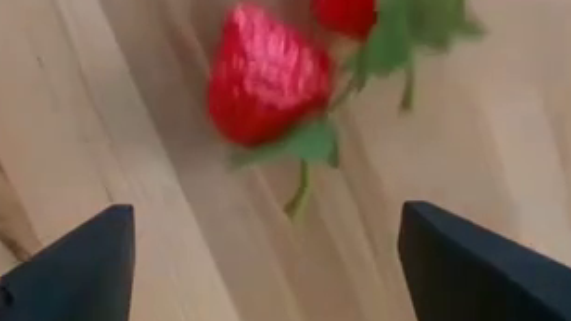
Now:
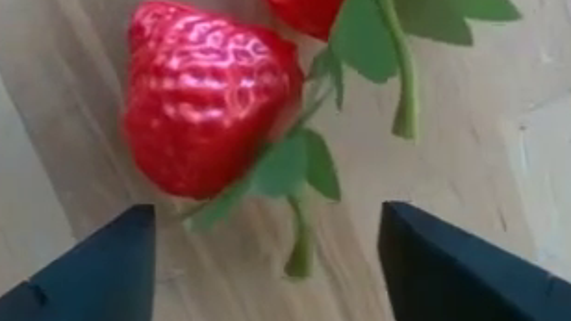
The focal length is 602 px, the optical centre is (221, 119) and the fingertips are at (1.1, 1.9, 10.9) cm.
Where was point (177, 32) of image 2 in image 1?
[253, 37]
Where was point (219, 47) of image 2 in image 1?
[282, 50]
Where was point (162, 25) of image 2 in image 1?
[243, 31]
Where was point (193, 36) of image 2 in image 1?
[264, 41]
